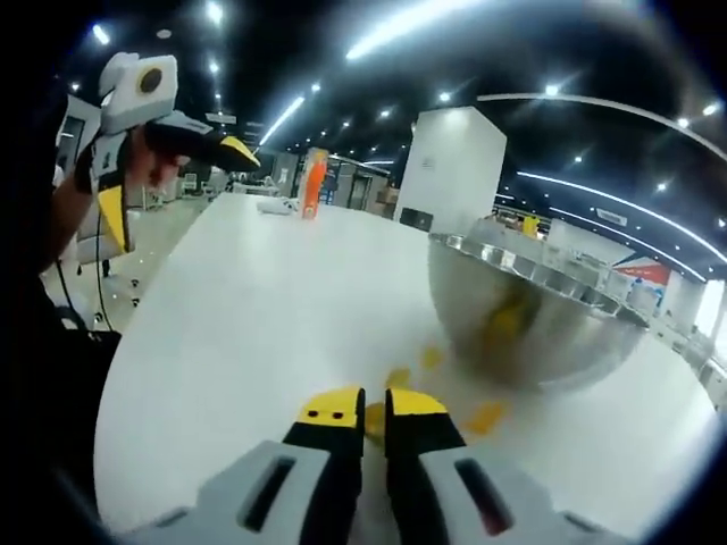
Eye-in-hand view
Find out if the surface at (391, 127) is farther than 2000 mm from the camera Yep
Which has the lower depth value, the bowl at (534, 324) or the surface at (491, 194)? The bowl at (534, 324)
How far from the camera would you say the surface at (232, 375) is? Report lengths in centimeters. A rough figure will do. 10 cm
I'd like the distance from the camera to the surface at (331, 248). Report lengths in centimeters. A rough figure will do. 44 cm
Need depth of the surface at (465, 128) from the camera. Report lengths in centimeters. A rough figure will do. 259 cm
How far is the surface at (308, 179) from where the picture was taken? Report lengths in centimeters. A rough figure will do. 71 cm
